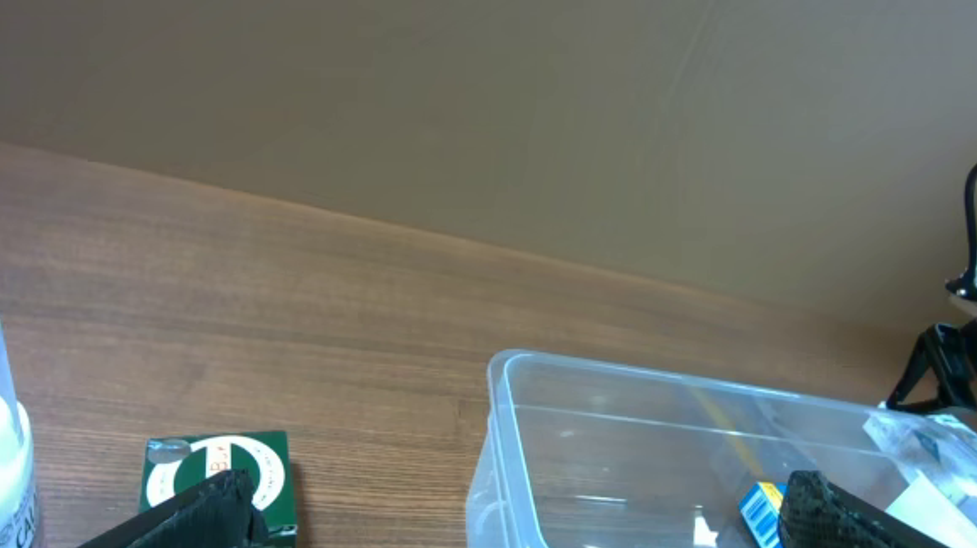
Question: From the wrist camera view, is the green box near <184, 457> on the gripper's left side?
Answer: Yes

Question: From the wrist camera view, is the container near <630, 449> on the gripper's left side?
Answer: No

Question: From the wrist camera view, is the white bottle near <10, 538> on the gripper's left side?
Answer: Yes

Question: How far in front of the end effector tip, along its axis, is the green box near <184, 457> in cm? A rough figure will do. Don't use digits.
Answer: Thirteen centimetres

Question: How far in front of the tool tip does the container near <630, 449> sit along the tool axis, ignoring sideways offset in cm? A rough figure will do. Don't use digits.
Answer: Nineteen centimetres

Question: What's the distance from my viewpoint to the white bottle near <10, 538> in cm? A rough figure will do. Don't use digits.
Answer: Fifteen centimetres

Question: Up or down from the gripper's aim in the wrist cam: how far to the white bottle near <10, 538> in cm? A rough figure will do. Don't use digits.
Answer: Down: six centimetres

